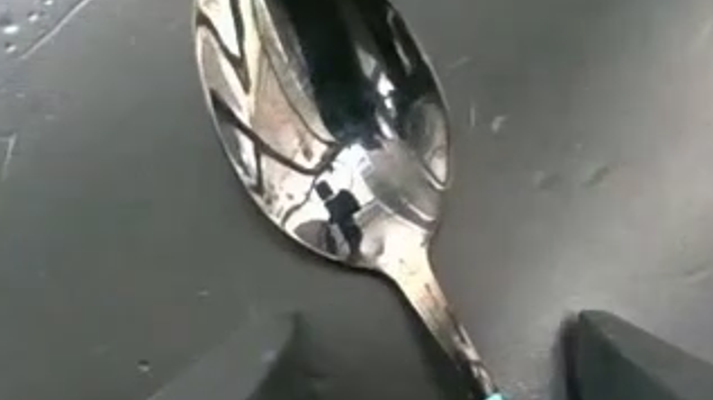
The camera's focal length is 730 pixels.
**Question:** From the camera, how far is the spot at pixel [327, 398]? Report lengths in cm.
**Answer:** approx. 10.3 cm

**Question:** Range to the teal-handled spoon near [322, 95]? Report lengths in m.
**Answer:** approx. 0.111 m

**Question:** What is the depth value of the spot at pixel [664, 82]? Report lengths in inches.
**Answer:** approx. 4.4 in

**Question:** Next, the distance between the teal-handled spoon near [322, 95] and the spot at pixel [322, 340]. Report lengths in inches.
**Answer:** approx. 1.4 in

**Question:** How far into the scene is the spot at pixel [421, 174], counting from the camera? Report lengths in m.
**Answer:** approx. 0.108 m

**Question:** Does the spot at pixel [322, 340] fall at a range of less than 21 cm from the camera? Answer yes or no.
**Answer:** yes

